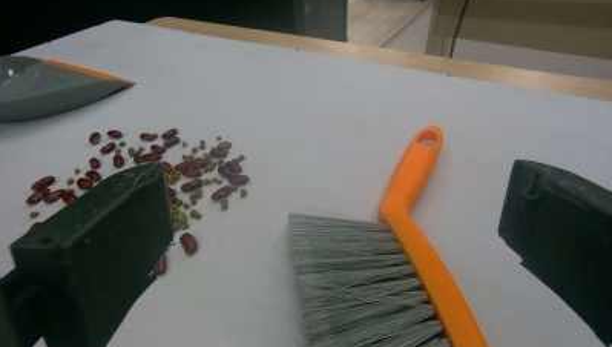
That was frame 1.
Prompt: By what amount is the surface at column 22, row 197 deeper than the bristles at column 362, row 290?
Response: approximately 89 mm

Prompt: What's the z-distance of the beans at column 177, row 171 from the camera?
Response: approximately 274 mm

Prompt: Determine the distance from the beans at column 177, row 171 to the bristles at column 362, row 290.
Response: approximately 180 mm

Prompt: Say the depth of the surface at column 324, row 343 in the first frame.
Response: approximately 157 mm

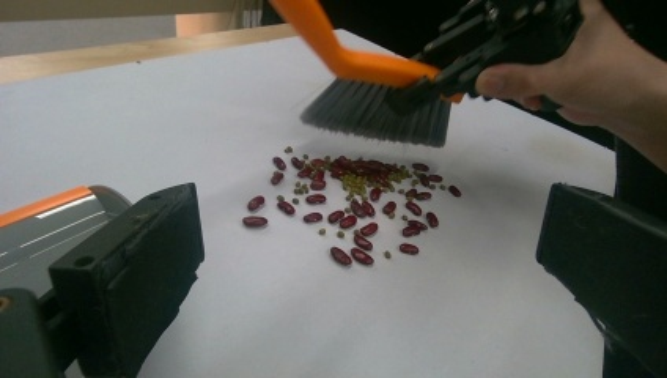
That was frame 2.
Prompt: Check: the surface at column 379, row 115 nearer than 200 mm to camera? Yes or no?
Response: no

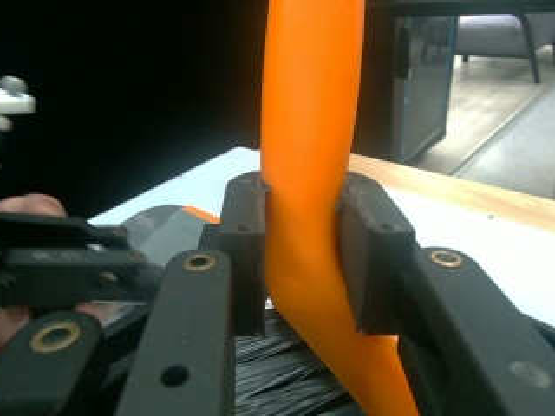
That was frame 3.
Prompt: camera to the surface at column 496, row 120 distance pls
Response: approximately 2380 mm

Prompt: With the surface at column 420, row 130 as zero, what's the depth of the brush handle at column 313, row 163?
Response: approximately -1728 mm

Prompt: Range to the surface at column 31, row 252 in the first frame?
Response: approximately 54 mm

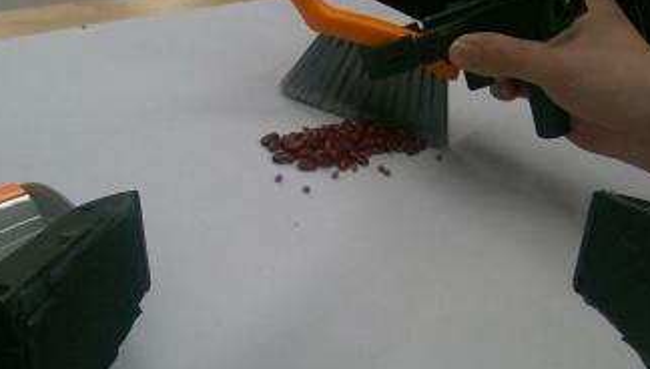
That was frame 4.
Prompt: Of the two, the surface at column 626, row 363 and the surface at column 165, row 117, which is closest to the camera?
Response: the surface at column 626, row 363

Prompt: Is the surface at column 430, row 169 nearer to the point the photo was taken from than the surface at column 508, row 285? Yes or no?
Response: no

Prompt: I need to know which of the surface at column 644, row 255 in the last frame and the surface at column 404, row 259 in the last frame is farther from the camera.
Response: the surface at column 404, row 259 in the last frame

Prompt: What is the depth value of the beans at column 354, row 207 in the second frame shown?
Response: approximately 274 mm

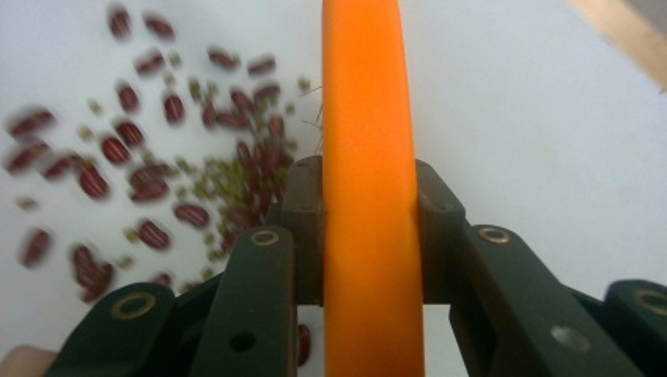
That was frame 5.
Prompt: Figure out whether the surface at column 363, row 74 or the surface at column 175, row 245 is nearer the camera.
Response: the surface at column 363, row 74

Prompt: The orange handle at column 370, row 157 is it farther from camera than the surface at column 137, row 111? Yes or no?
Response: no

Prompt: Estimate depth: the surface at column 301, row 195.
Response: approximately 81 mm

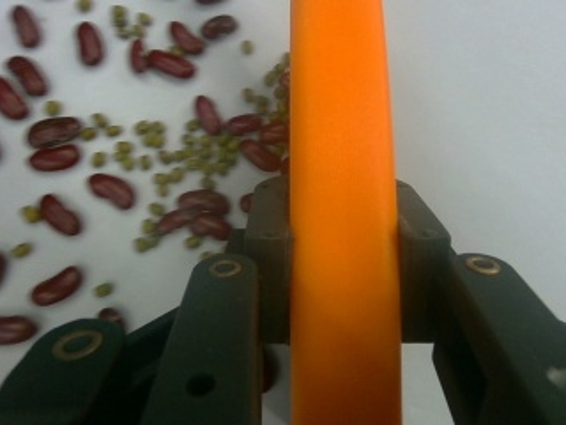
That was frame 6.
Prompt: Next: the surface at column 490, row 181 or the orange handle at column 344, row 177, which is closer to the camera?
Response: the orange handle at column 344, row 177

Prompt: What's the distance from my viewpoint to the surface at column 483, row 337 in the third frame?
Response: approximately 54 mm

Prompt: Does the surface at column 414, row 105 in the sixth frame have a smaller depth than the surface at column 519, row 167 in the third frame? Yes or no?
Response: yes

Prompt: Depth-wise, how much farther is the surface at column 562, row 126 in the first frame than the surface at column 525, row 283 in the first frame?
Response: approximately 110 mm

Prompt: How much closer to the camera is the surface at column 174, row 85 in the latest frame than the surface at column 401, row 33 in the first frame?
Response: 2329 mm

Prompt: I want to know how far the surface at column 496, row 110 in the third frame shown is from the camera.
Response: approximately 2536 mm

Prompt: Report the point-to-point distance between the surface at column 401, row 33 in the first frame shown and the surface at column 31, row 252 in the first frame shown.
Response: approximately 2747 mm

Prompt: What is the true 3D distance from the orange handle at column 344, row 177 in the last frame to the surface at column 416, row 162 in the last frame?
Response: approximately 97 mm

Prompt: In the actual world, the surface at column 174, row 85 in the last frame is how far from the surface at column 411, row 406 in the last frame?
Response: approximately 147 mm

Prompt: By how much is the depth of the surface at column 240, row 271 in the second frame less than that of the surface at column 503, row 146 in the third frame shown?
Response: 1842 mm

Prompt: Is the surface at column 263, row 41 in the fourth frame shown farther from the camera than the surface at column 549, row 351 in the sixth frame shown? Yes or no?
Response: yes

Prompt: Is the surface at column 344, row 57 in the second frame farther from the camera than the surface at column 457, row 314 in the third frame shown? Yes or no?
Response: yes

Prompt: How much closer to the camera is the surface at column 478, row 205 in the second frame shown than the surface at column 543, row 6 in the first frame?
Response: 848 mm

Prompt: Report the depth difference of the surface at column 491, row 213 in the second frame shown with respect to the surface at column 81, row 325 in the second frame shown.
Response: approximately 254 mm

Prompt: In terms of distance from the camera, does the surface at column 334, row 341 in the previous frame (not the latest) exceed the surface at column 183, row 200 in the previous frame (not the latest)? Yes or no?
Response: no

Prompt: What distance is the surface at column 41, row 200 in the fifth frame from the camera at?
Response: approximately 141 mm

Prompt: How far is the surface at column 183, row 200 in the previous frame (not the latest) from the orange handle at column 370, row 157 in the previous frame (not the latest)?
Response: approximately 111 mm

